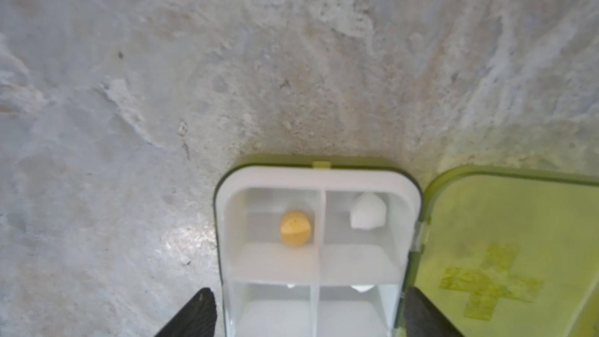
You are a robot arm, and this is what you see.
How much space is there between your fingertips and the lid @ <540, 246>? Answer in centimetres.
roughly 10.1 centimeters
